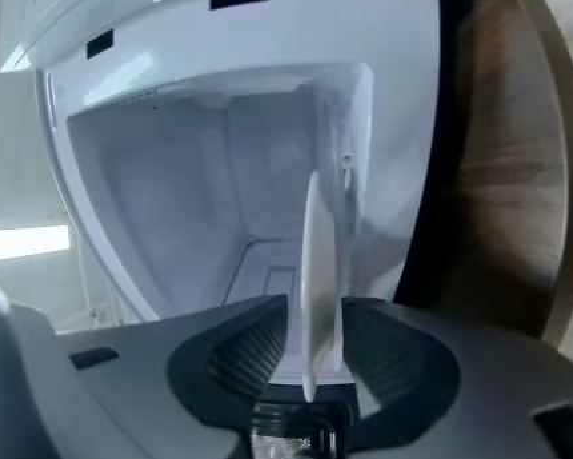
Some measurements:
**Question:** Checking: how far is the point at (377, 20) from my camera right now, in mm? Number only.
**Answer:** 45

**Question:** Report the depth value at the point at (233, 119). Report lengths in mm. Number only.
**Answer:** 304

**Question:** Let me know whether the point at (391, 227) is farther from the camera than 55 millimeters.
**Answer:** yep

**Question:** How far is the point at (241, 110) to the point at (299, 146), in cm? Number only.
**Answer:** 11.5

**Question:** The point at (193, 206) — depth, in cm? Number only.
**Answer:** 26.0

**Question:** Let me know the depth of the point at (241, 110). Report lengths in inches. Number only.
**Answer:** 11.6

